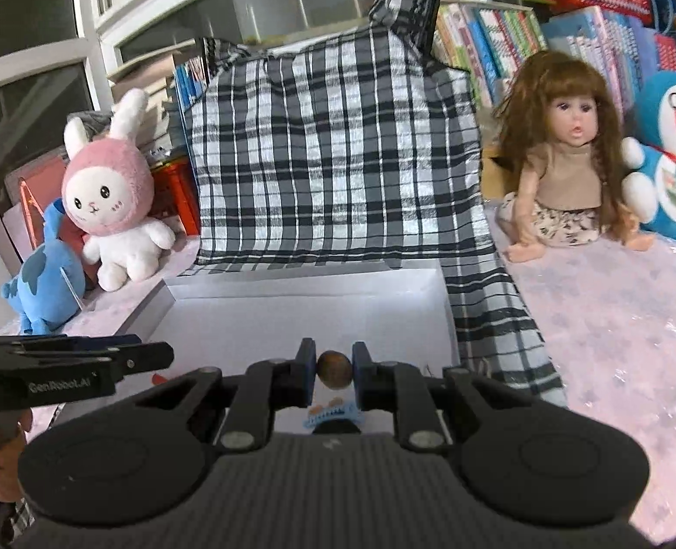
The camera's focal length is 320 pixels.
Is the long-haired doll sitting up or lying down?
The doll is sitting upright.
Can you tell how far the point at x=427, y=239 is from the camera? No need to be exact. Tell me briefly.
Roughly 363 mm from the viewpoint.
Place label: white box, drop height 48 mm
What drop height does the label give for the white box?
48 mm
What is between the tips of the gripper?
A small round brown ball-like object
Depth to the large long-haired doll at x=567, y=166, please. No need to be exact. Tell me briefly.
About 280 mm from the camera.
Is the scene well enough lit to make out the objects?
Yes, the scene is lit well enough to see the objects clearly, though the picture is a little grainy.
